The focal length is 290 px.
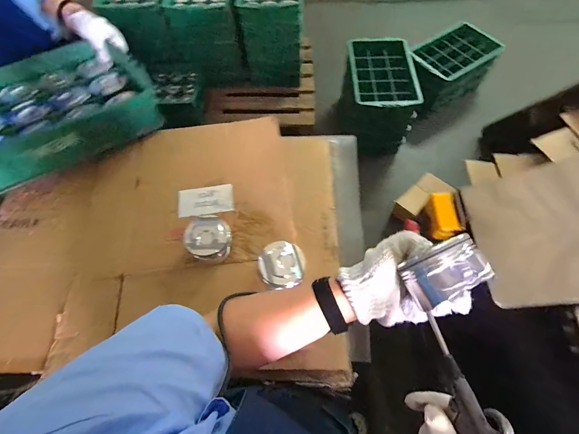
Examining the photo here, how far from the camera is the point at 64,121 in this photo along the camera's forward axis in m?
0.668

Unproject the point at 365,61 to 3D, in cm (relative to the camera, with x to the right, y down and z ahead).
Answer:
(40.6, -83.0, 155.2)

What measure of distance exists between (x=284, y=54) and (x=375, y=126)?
2.215 ft

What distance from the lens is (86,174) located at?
680mm

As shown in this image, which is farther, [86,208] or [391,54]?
[391,54]

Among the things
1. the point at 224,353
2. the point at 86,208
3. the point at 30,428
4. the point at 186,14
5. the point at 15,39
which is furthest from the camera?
the point at 186,14

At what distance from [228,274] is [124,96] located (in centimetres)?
52.5

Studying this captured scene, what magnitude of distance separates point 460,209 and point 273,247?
0.333m

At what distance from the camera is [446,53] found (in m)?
1.725

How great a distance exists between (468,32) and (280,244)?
207.5 cm

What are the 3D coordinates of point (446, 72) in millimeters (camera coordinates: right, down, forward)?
(846, -778, 1569)

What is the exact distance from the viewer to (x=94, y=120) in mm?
686

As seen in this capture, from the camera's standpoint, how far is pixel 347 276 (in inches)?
13.60

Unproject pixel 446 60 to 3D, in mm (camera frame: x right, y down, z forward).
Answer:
(896, -896, 1663)

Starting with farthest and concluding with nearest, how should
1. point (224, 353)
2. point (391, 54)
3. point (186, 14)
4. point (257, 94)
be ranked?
1. point (257, 94)
2. point (391, 54)
3. point (186, 14)
4. point (224, 353)

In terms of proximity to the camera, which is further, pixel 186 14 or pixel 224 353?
pixel 186 14

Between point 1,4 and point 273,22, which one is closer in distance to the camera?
point 1,4

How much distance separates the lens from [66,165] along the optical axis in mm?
683

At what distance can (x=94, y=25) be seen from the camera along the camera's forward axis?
30.26 inches

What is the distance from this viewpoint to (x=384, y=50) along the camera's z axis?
61.93 inches

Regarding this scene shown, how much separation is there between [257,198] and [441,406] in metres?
0.547

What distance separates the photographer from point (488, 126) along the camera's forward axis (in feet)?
5.310

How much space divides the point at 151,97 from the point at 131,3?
1.065 metres
